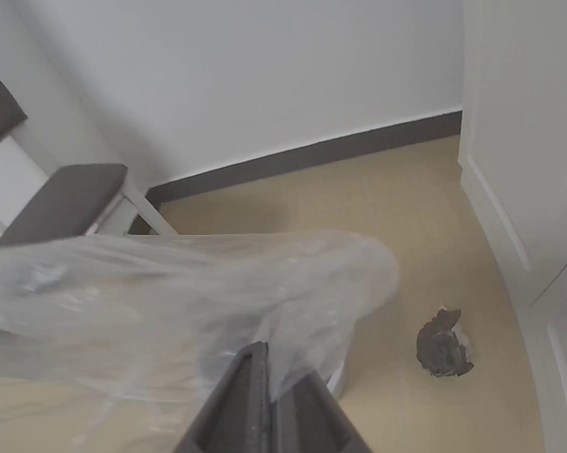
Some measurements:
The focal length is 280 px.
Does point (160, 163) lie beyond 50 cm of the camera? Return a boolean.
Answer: True
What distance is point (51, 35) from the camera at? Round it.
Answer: Its depth is about 54 cm.
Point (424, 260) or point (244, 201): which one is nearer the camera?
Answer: Going with point (424, 260).
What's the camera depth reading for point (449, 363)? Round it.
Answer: 36 cm.
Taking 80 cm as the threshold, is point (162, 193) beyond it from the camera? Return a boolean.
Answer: True
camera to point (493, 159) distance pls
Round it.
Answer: Around 45 cm.
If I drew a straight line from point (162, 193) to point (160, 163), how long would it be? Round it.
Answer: My estimate is 15 cm.
